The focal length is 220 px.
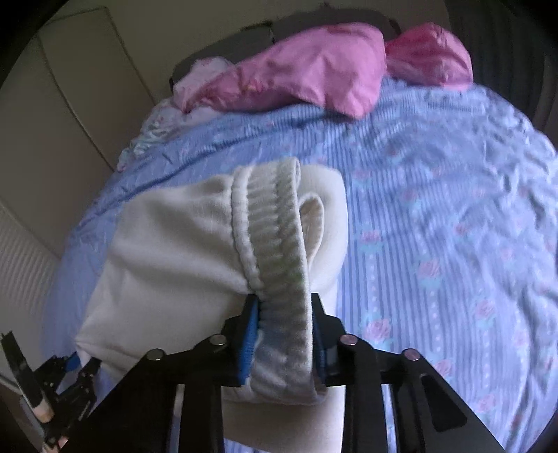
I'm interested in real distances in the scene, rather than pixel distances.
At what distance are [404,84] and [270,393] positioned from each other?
63.9 cm

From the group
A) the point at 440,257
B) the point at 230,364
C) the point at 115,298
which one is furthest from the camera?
the point at 115,298

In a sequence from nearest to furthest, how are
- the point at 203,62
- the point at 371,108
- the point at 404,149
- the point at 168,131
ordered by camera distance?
the point at 404,149
the point at 371,108
the point at 168,131
the point at 203,62

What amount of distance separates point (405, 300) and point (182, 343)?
178mm

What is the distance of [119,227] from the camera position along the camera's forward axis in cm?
25.2

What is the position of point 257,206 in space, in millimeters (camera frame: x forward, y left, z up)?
(128, 15, 20)

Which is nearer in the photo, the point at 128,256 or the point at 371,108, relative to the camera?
the point at 128,256

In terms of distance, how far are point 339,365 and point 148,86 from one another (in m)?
2.555

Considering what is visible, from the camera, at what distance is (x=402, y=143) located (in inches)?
9.75

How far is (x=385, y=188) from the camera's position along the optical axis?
21.6 cm

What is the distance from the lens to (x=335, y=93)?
1.022 feet

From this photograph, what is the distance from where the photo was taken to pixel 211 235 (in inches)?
5.74

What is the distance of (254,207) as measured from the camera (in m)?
0.129

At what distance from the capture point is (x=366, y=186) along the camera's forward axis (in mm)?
223

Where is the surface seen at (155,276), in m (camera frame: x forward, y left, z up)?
(0.172, 0.118, -0.035)

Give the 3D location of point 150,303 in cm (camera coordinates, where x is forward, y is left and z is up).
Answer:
(16.7, 12.4, -6.0)

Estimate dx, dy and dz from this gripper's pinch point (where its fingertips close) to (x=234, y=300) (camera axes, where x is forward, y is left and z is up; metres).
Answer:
(0.003, 0.032, -0.003)

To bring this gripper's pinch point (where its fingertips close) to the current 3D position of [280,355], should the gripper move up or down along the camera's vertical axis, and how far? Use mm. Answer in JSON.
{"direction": "down", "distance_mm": 18}

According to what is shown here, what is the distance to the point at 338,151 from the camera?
0.276m

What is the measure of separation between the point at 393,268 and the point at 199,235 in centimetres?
15.9

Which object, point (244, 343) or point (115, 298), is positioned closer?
point (244, 343)

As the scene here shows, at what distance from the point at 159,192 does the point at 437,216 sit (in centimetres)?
30.4

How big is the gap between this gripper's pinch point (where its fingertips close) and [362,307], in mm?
69

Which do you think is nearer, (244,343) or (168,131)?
(244,343)

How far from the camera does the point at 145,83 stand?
141.5cm

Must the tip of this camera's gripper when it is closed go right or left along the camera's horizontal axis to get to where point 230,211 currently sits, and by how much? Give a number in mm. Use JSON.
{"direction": "left", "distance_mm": 35}

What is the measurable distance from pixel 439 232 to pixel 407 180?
77mm
